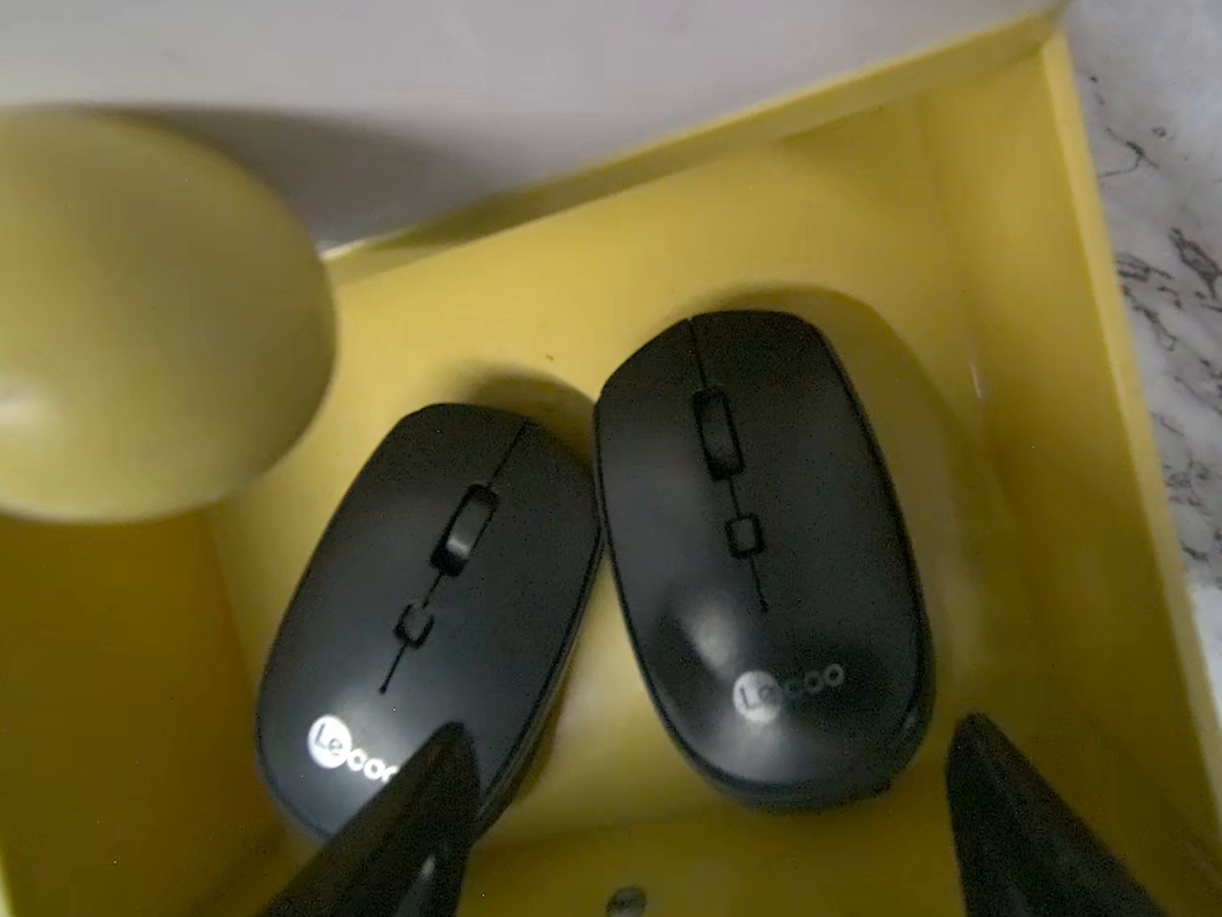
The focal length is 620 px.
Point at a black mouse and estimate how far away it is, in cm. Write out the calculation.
Position in the image: (763, 563)
Opposite edges: (620, 600), (902, 523)
Span in pixels = sqrt((902 - 620)^2 + (600 - 523)^2) = 292 px
Physical span: about 5.6 cm
Depth = focal length * physical span / span in pixels = 620 * 5.6 / 292 = 11.9 cm
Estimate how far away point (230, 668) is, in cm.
15.4
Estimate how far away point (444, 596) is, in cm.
12.8
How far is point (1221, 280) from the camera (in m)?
0.14
